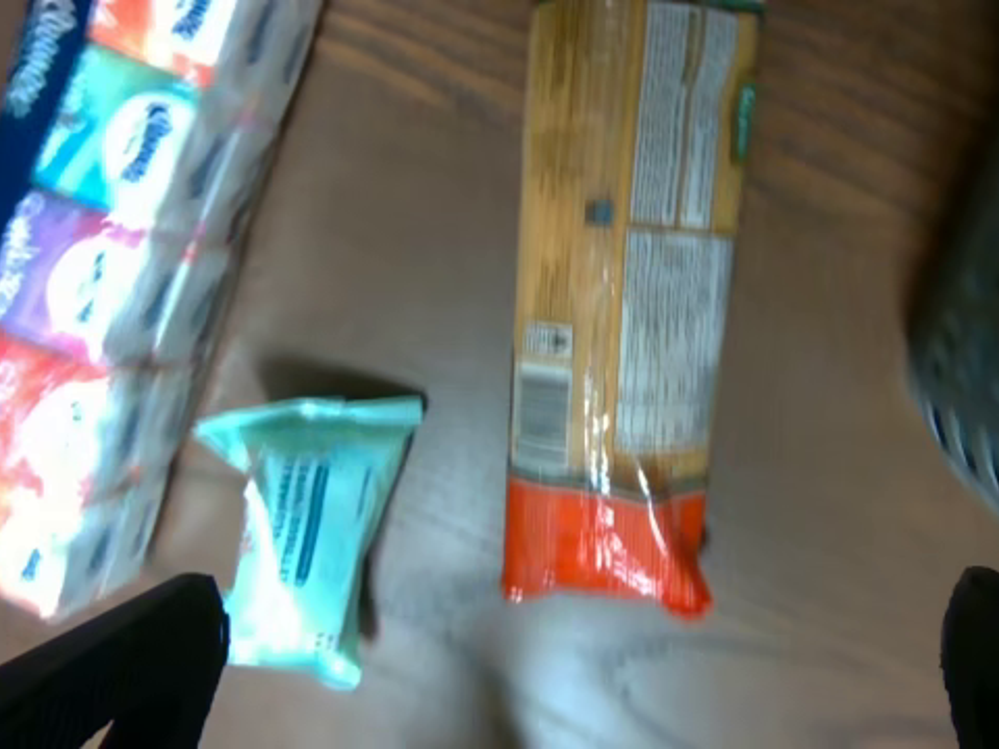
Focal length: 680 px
How far to the left or right of where the gripper is pointing is the PanTree pouch at column 315, row 448, in cm? Roughly is fine. left: 9cm
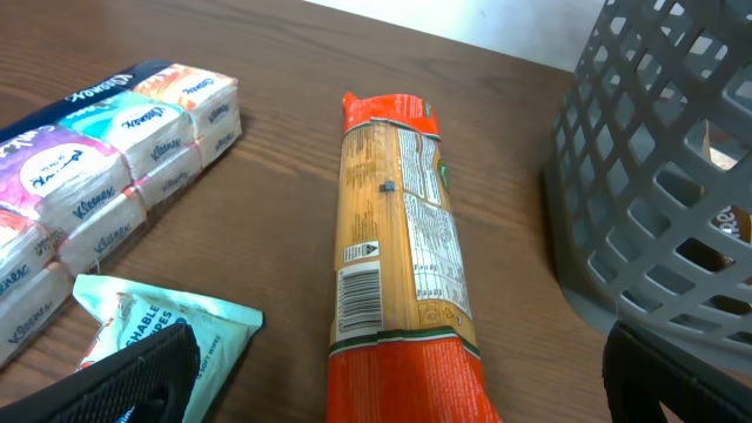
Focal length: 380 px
How far to the left or right of where the gripper is pointing is the PanTree pouch at column 134, row 307, in cm? Roughly is fine. left: 11cm
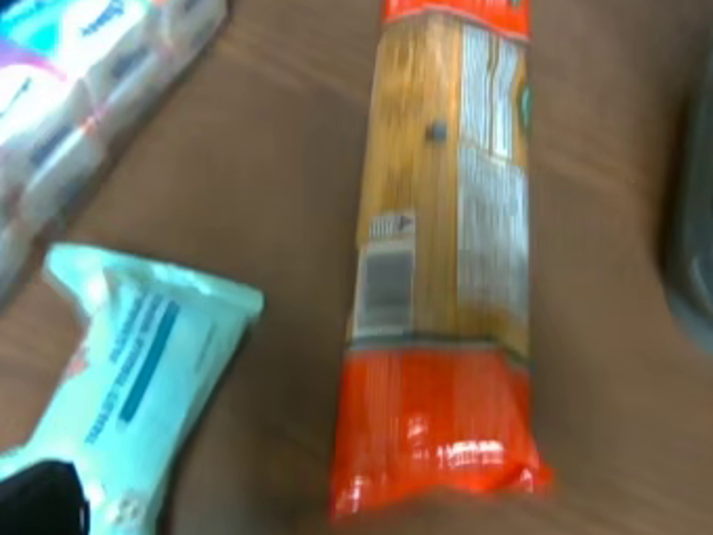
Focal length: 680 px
How far to the left or right of where the gripper is pointing is the PanTree pouch at column 433, row 408, in cm? Roughly is fine. right: 1cm
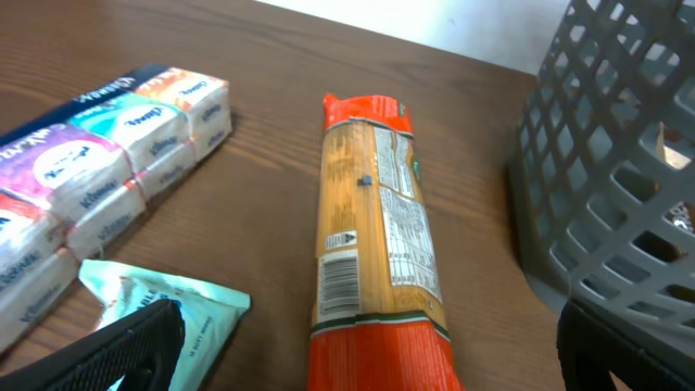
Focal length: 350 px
How far to the left or right of where the gripper is pointing is the PanTree pouch at column 126, row 286, in cm? Roughly is fine. left: 11cm
